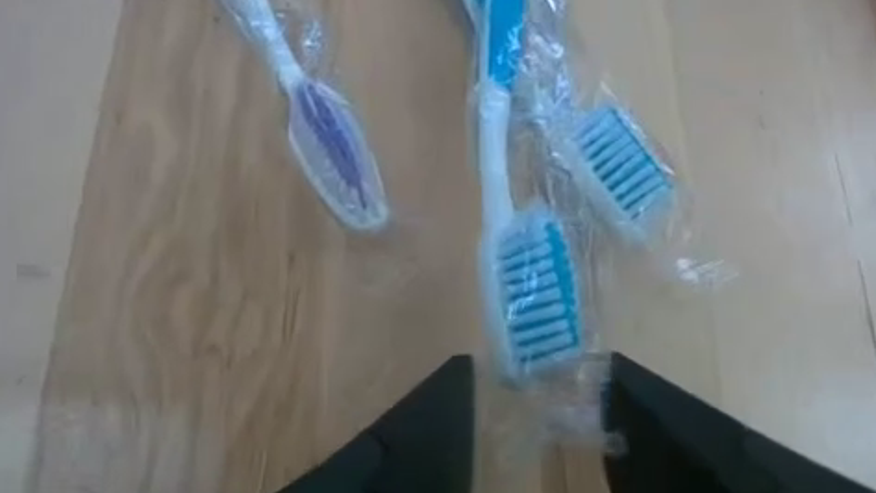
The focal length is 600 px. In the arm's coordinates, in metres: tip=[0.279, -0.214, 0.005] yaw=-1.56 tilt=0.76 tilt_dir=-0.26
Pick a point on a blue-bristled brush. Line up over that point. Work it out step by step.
Blue-bristled brush: pixel (534, 295)
Going straight down, the gripper lands at: (541, 377)
Offset right in the image ≈ -0.005 m
Offset up in the image ≈ 0.012 m
Image right, in the arm's axes = (cos(yaw), sin(yaw)) = (cos(-1.56), sin(-1.56)) = (0.011, -1.000)
Image up, in the arm's axes = (-sin(yaw), cos(yaw)) = (1.000, 0.011)
Move = offset right × image right + offset up × image up = -0.005 × (0.011, -1.000) + 0.012 × (1.000, 0.011) = (0.012, 0.005) m
Goal = tip + move = (0.279, -0.214) + (0.012, 0.005) = (0.291, -0.209) m
Distance to move = √(0.012² + 0.005²) = 0.013 m
Lined up before moving (within 0.02 m)? 0.013 < 0.02, so yes
